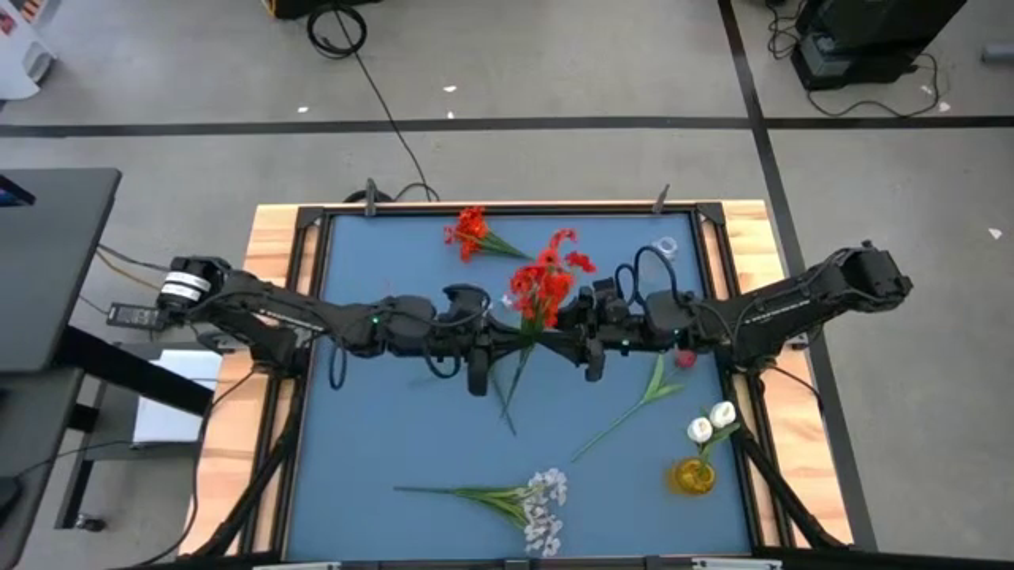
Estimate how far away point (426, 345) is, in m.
0.745
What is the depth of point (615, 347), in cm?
75.6
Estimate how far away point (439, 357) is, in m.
0.764
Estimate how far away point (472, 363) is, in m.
0.698
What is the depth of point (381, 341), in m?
0.716
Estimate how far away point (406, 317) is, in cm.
67.6
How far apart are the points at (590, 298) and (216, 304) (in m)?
0.538
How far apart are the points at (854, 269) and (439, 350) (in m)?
0.609
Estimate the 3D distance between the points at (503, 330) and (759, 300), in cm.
37.5
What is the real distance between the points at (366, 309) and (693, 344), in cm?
47.7
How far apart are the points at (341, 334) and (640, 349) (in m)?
0.439
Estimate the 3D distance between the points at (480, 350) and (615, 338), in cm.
20.0
